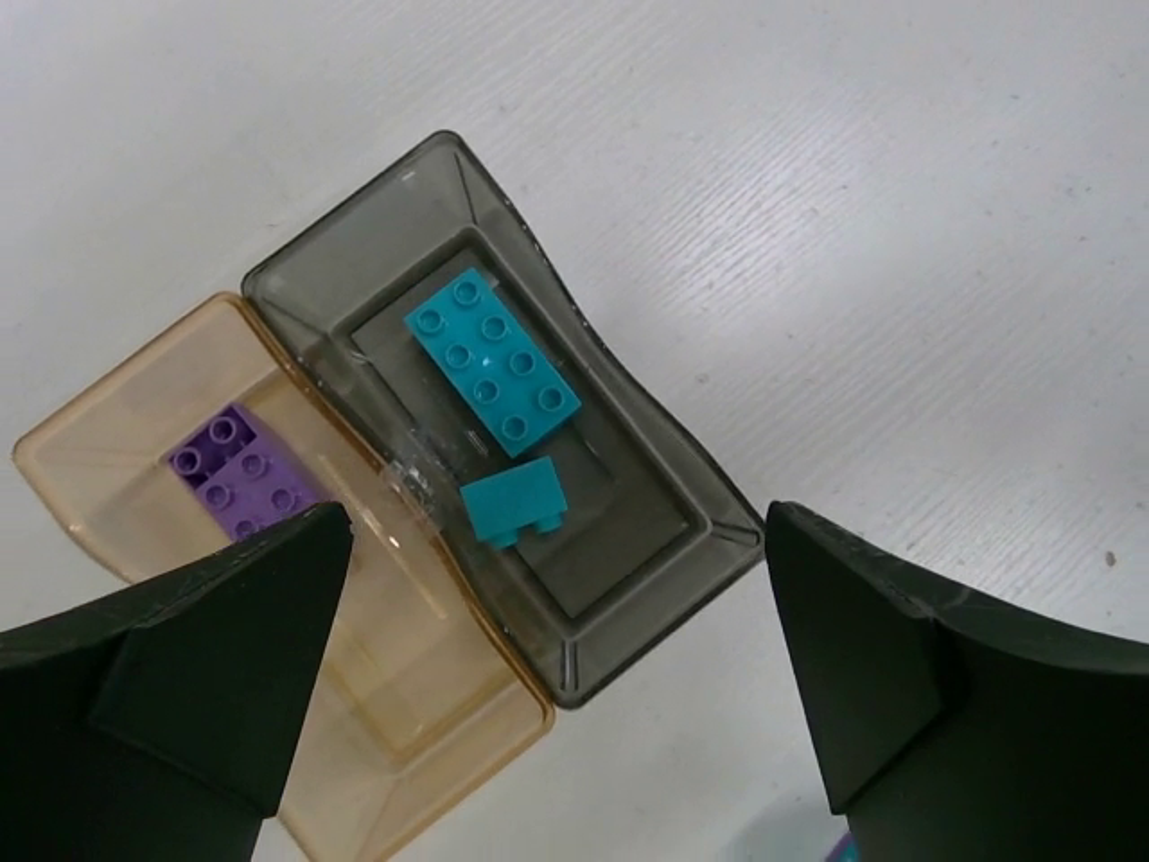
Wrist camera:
Does the teal lego at pixel 476,342 measure less than 1.5 cm from side to side? -> no
For this image, determine the depth of the teal lego at pixel 476,342. -> Roughly 24.6 cm.
Please tell me how long the teal lego at pixel 476,342 is. -> It's 6.3 cm long.
I want to know how far the teal lego at pixel 476,342 is from the purple lego at pixel 241,474. -> I'd say 9.3 cm.
